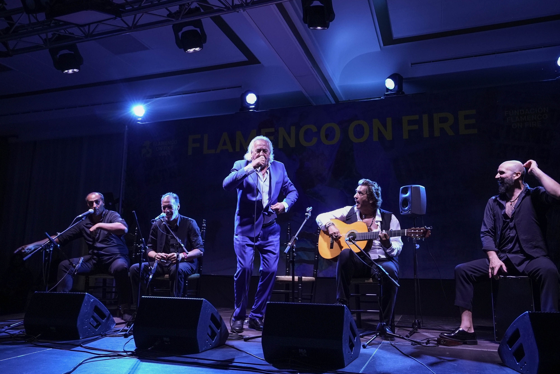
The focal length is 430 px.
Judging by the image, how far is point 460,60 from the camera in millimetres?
5855

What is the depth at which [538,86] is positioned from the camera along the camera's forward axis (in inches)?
202

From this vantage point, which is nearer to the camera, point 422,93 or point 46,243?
point 46,243

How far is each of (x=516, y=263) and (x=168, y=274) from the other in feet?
11.1

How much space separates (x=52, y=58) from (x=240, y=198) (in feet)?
11.1

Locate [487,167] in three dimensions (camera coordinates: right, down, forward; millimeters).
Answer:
(2531, -243, 5191)

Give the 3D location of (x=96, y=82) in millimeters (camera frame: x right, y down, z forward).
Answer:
(-3071, -1749, 7152)

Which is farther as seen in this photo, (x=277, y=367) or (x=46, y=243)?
(x=46, y=243)

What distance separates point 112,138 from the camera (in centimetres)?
802

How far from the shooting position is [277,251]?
4008 millimetres

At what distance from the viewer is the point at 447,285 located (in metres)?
5.21

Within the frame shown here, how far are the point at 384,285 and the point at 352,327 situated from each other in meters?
1.13

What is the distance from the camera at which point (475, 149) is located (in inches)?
208

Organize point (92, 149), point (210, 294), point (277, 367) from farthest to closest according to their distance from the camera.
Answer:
point (92, 149) → point (210, 294) → point (277, 367)

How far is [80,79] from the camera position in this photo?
7.04 metres

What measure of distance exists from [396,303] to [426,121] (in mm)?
2366

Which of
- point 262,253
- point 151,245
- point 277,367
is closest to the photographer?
point 277,367

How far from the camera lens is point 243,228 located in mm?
3979

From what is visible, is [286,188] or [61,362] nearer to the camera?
[61,362]

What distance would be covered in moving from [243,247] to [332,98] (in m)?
3.63

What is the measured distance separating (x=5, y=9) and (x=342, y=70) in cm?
435

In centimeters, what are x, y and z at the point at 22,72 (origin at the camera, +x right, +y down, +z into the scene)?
(-405, -180, 670)

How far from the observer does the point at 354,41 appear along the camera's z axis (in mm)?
5875
